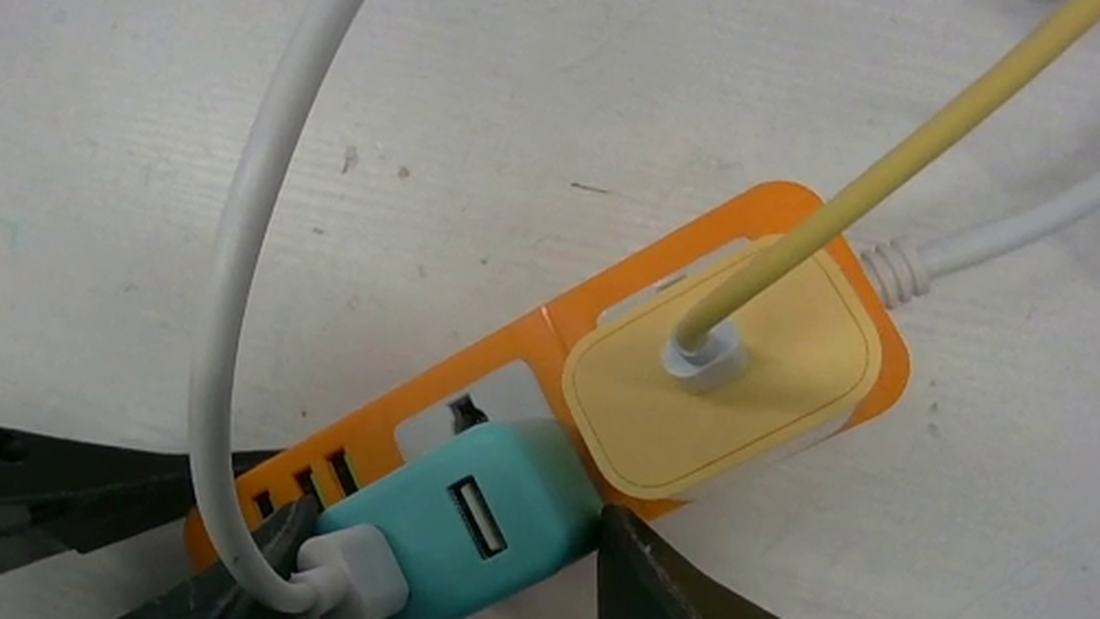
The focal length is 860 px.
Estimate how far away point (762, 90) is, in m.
0.20
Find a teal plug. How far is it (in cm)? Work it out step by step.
Pixel: (495, 512)
Endpoints: (422, 457), (494, 602)
Apparent size = sqrt((494 - 422)**2 + (602 - 457)**2) = 162 px
True size ~ 2.5 cm
Distance = focal length * true size / apparent size = 860 * 2.5 / 162 = 13.3 cm
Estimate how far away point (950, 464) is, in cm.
19.6
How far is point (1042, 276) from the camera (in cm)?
19.1
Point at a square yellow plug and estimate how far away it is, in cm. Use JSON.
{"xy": [659, 436], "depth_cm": 13.6}
